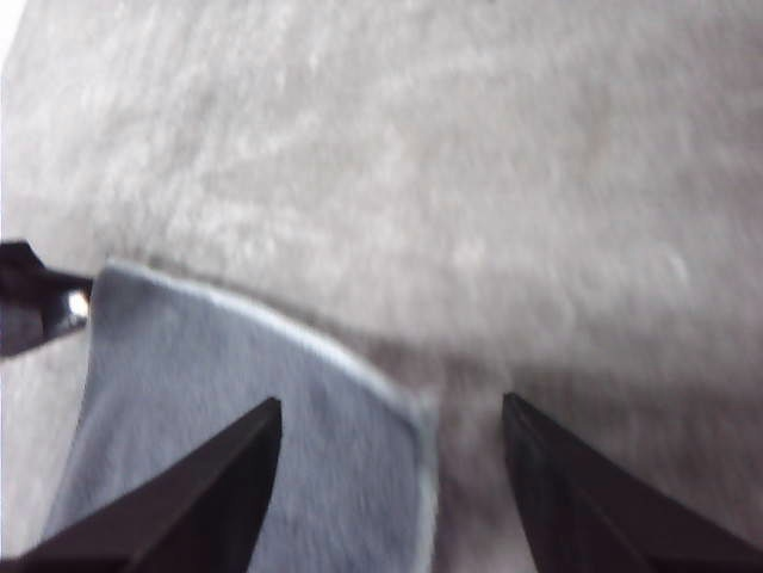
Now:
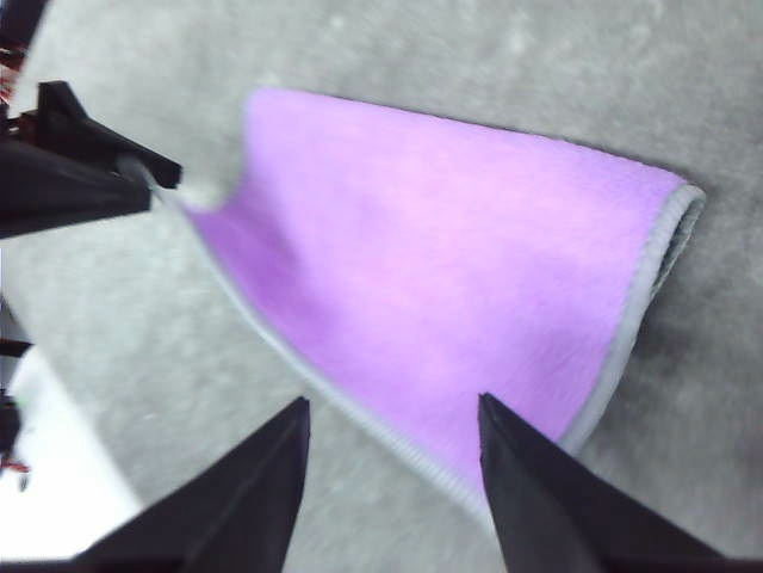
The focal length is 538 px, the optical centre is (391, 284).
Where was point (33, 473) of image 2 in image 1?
out of view
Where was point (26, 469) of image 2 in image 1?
out of view
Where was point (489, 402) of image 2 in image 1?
on the gripper
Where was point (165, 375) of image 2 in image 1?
out of view
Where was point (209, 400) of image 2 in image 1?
out of view
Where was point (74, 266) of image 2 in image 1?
out of view
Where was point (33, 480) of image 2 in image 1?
out of view
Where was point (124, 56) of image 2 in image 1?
out of view
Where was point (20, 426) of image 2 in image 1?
out of view
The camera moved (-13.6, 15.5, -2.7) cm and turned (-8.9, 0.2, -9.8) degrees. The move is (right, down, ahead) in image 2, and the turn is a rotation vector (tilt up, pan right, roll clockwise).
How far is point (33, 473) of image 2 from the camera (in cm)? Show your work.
In image 1: out of view, so can't triangulate
Depth ≈ 40.8 cm
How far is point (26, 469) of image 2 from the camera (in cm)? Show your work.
In image 1: out of view, so can't triangulate
Depth ≈ 41.5 cm
